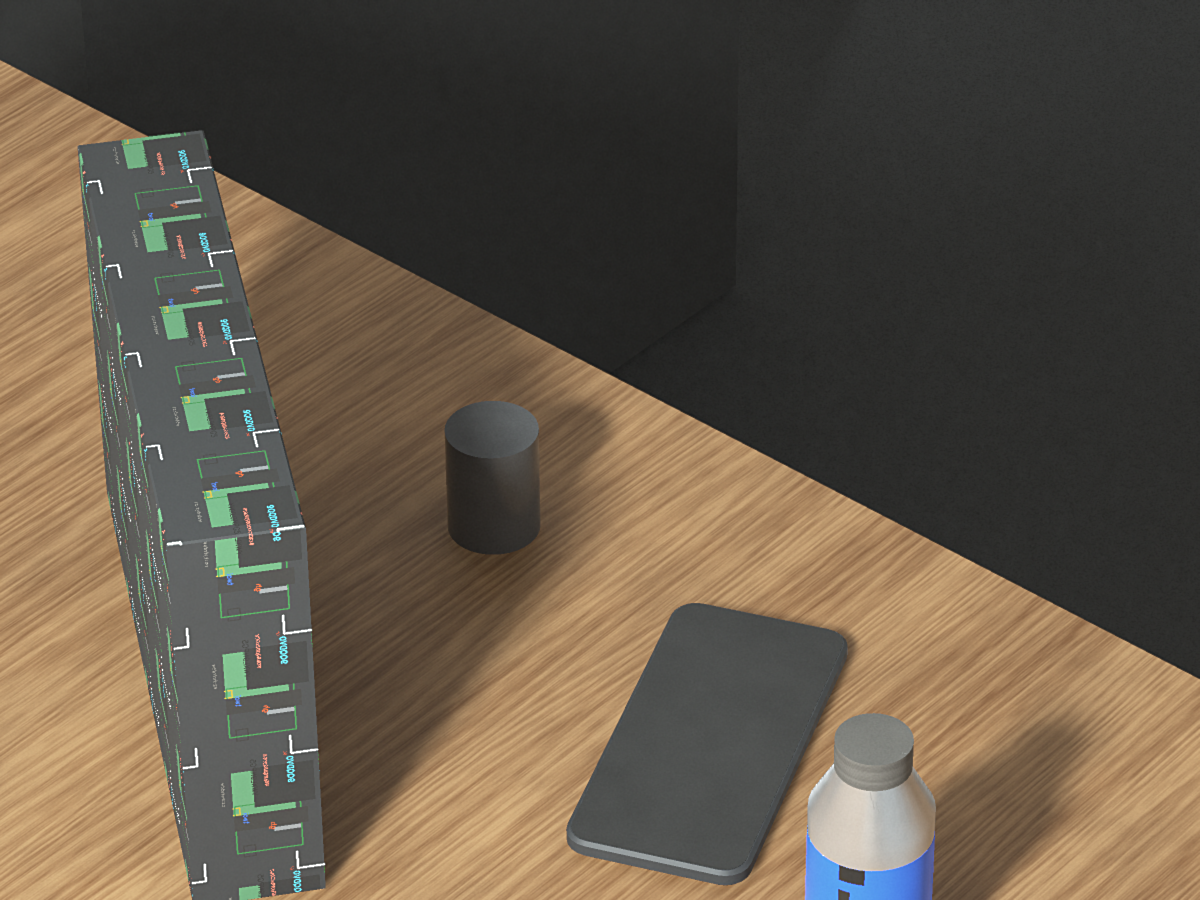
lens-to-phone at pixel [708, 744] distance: 6.8 feet
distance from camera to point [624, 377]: 12.5 feet
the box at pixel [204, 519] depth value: 6.2 feet
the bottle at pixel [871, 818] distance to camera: 6.2 feet
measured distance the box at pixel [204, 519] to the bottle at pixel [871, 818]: 0.9 feet
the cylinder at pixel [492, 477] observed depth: 7.0 feet
